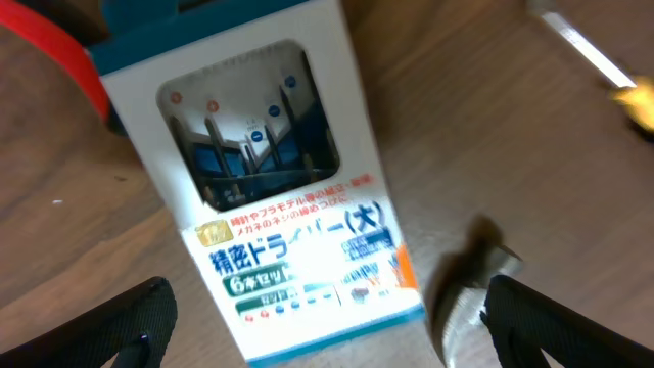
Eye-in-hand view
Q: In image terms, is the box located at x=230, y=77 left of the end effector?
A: yes
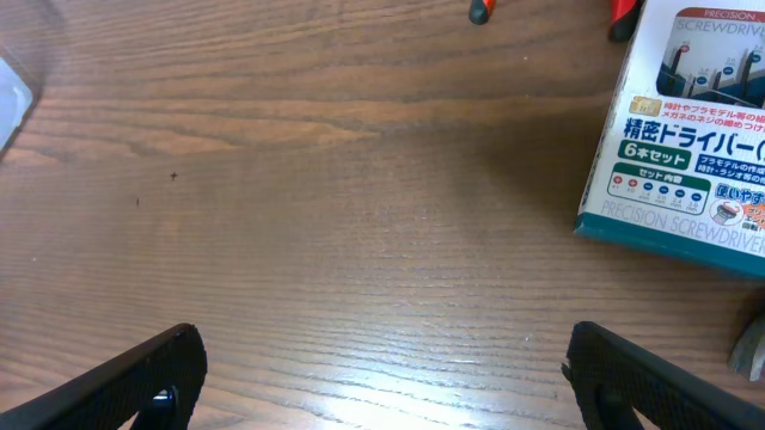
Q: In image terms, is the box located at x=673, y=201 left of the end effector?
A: no
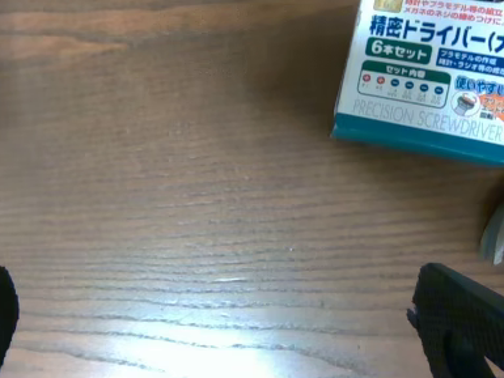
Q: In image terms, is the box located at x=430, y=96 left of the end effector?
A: no
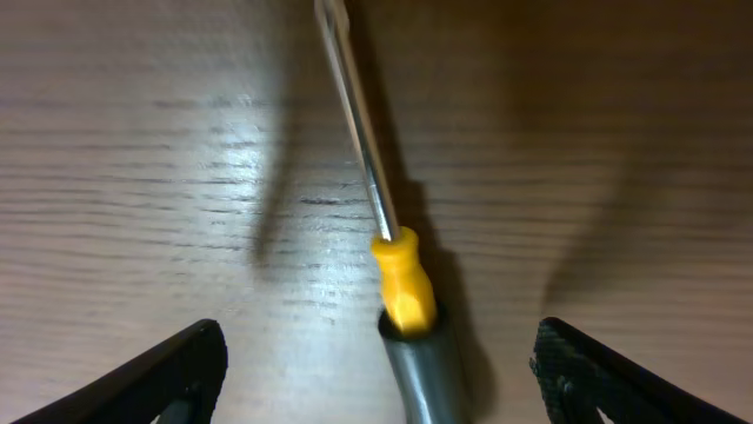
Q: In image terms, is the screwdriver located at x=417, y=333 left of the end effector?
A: no
